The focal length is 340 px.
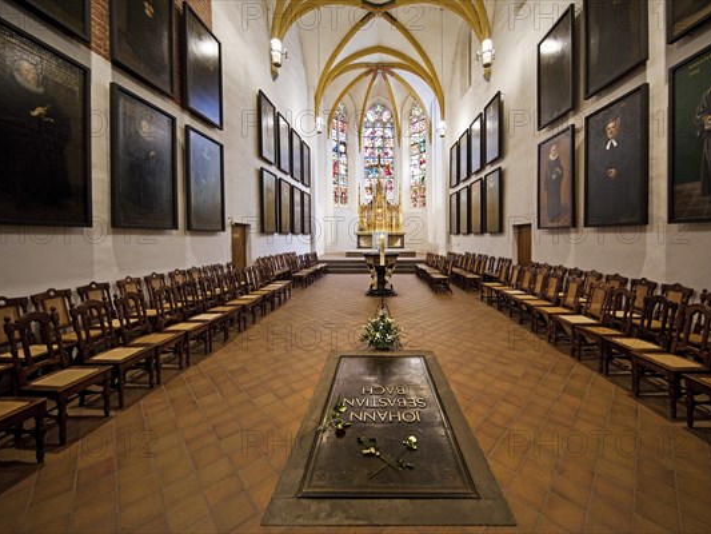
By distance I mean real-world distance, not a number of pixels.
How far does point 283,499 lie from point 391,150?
25.2 meters

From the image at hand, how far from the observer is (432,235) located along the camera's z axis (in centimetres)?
2218

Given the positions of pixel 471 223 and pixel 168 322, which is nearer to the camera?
pixel 168 322

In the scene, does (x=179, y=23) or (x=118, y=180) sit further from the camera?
(x=179, y=23)

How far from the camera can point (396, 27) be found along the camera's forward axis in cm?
1576

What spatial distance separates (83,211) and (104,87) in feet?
6.59

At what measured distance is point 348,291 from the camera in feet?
34.4

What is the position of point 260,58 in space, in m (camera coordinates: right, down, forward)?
(-3.09, -6.90, 11.30)

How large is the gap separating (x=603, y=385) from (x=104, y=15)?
327 inches

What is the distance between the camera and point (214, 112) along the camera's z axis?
813cm

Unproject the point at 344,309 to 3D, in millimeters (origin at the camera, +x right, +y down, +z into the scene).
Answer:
(-226, 980, 7894)

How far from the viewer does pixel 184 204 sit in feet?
23.7

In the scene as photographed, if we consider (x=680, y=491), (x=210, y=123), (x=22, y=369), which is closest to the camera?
(x=680, y=491)

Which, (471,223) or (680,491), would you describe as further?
(471,223)

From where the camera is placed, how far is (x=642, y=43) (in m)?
4.55

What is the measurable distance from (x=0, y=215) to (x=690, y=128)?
7.76 meters

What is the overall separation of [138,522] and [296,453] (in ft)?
3.10

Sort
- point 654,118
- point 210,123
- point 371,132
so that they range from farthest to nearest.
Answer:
point 371,132, point 210,123, point 654,118

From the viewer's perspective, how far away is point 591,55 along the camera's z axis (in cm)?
571

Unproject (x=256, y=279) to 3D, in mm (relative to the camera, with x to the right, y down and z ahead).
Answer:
(-2420, 312, 8490)

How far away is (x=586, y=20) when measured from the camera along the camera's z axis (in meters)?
5.85

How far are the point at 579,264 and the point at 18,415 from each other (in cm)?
786

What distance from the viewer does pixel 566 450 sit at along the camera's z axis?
2.40 m
